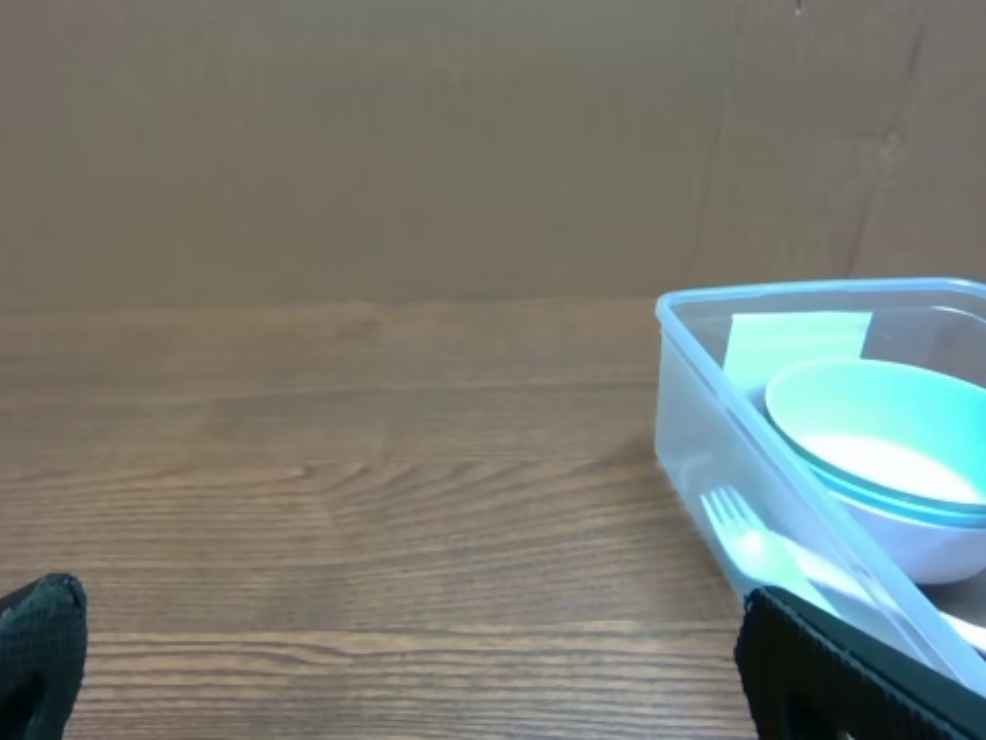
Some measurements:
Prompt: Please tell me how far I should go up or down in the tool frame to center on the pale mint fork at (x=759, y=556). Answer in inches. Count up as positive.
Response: -4.9

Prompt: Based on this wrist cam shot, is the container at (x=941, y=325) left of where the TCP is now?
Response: Nope.

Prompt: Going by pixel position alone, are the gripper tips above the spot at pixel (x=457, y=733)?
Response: Yep.

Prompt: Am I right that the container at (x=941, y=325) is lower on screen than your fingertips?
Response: Nope.

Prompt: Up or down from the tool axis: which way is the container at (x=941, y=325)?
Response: down

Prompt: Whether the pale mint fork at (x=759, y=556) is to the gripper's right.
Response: Yep.

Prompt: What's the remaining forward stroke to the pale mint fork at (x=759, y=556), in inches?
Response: 6.0

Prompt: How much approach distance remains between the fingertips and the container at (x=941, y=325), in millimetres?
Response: 272

